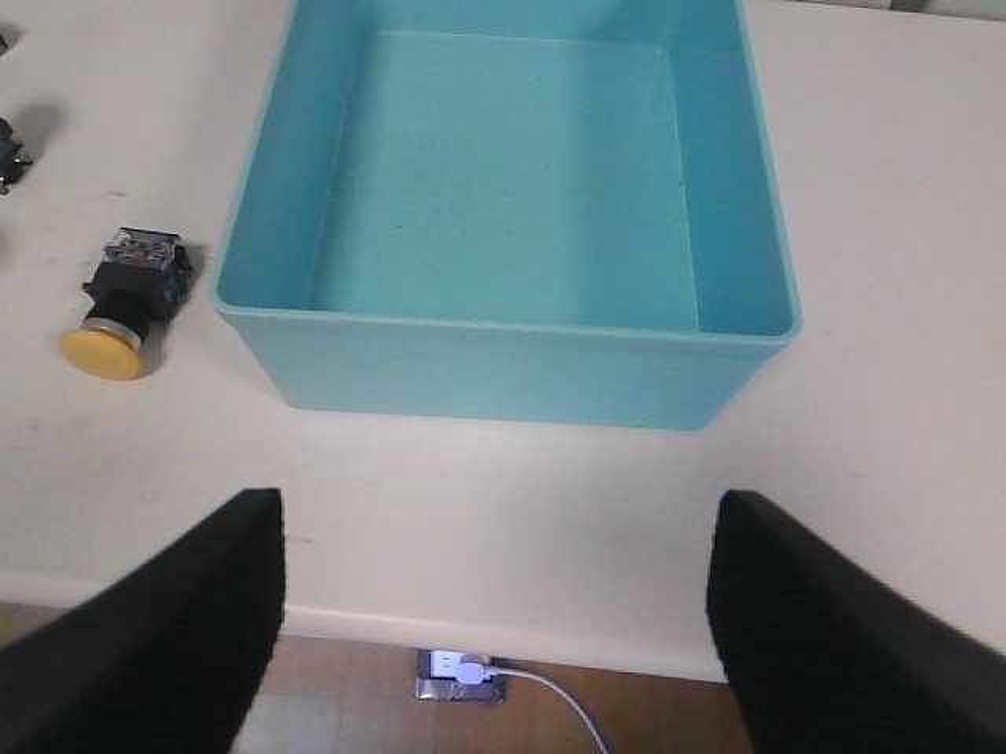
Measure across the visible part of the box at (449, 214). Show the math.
Real span ~ 23.9 cm
Edges: (234, 214), (778, 214)
Span in the image = 778 - 234 = 544 px
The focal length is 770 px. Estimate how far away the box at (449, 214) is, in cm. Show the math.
Depth = focal length * real span / span in the image = 770 * 23.9 / 544 = 33.8 cm
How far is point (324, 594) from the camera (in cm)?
35.3
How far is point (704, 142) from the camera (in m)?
0.456
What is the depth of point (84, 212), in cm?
45.6
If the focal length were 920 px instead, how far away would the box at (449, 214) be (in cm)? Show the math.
Depth = focal length * real span / span in the image = 920 * 23.9 / 544 = 40.4 cm
